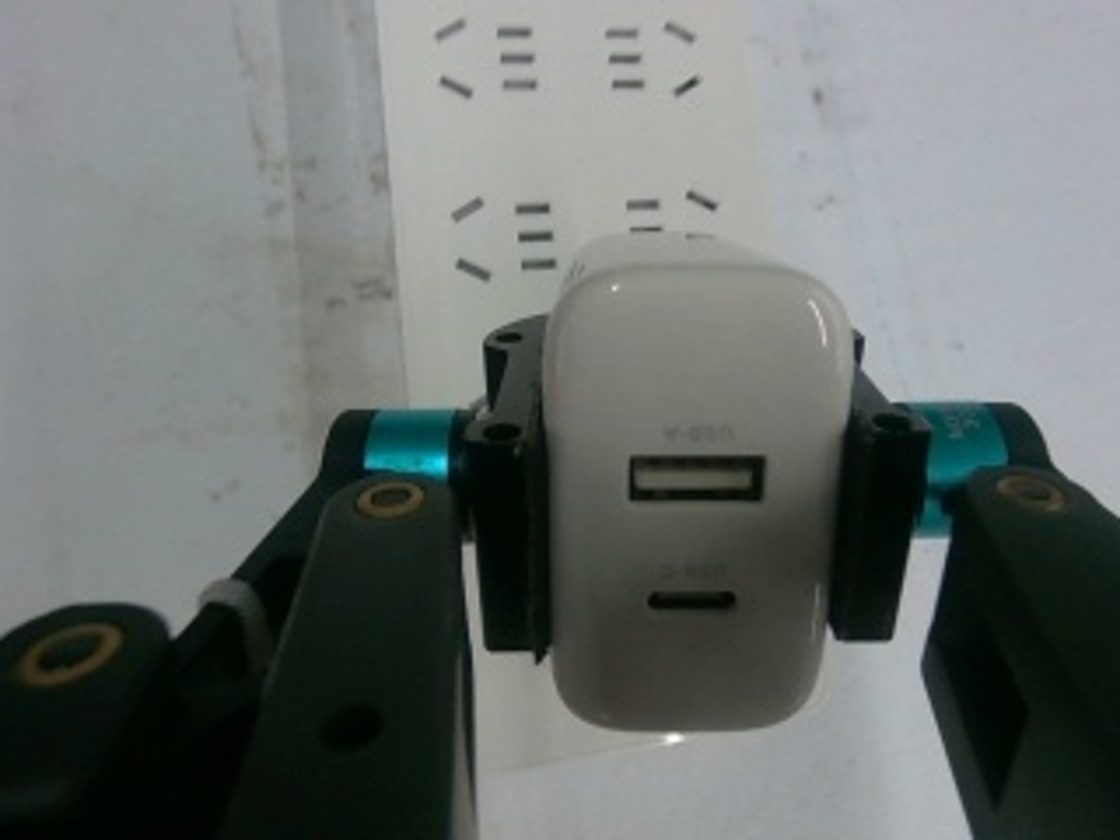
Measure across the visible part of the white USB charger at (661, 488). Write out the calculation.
Physical span ≈ 3.3 cm
Edge pixels: (551, 488), (838, 488)
Span in the image = 838 - 551 = 287 px
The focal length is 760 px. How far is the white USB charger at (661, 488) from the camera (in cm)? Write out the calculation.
Depth = focal length × physical span / span in the image = 760 × 3.3 / 287 = 8.7 cm
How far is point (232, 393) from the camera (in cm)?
18.0
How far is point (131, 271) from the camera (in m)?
0.179
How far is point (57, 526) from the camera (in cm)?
16.9
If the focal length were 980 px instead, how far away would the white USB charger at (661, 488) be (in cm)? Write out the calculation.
Depth = focal length × physical span / span in the image = 980 × 3.3 / 287 = 11.3 cm
